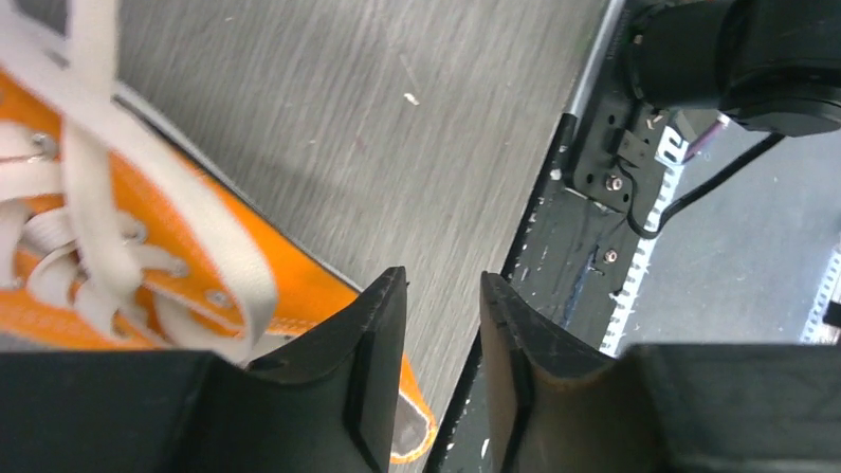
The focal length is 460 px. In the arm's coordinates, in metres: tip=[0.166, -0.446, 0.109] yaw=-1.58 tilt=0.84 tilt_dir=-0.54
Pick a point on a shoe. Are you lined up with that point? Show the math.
Shoe: pixel (147, 264)
Spot straight below the gripper: (350, 229)
Gap right in the picture ≈ -0.081 m
Gap up in the picture ≈ 0.007 m (measured in the arm's xy plane; from this camera angle, the point appears below the landing spot)
Picture right, in the arm's axes = (cos(yaw), sin(yaw)) = (cos(-1.58), sin(-1.58)) = (-0.009, -1.000)
Picture up, in the arm's axes = (-sin(yaw), cos(yaw)) = (1.000, -0.009)
Move = gap right * picture right + gap up * picture up = -0.081 * (-0.009, -1.000) + 0.007 * (1.000, -0.009) = (0.008, 0.081) m
New position = tip + move = (0.166, -0.446) + (0.008, 0.081) = (0.174, -0.365) m
Length of the move = sqrt(0.008^2 + 0.081^2) = 0.081 m
Lined up (within 0.02 m)? 0.081 >= 0.02, so no
